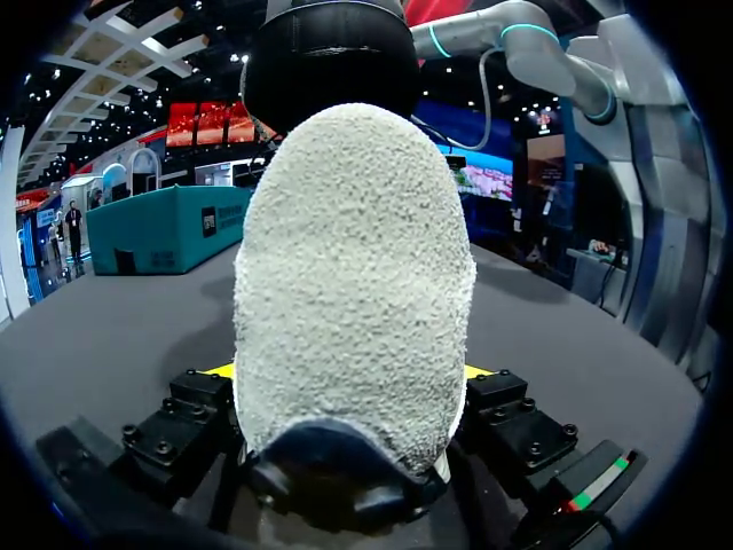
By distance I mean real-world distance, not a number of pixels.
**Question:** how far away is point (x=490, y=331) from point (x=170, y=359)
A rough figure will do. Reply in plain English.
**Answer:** Taking depth into account, point (x=170, y=359) and point (x=490, y=331) are 27cm apart.

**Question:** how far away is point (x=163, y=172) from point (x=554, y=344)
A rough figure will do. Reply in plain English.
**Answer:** Taking depth into account, point (x=554, y=344) and point (x=163, y=172) are 636cm apart.

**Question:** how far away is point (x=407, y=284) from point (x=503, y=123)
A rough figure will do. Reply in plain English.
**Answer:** Taking depth into account, point (x=503, y=123) and point (x=407, y=284) are 420cm apart.

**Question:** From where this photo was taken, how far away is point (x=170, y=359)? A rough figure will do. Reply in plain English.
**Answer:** The depth of point (x=170, y=359) is 14cm.

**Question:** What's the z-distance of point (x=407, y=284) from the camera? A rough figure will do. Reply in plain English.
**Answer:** Looking through the camera, point (x=407, y=284) is about 6cm away.

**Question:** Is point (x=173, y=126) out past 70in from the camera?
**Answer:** yes

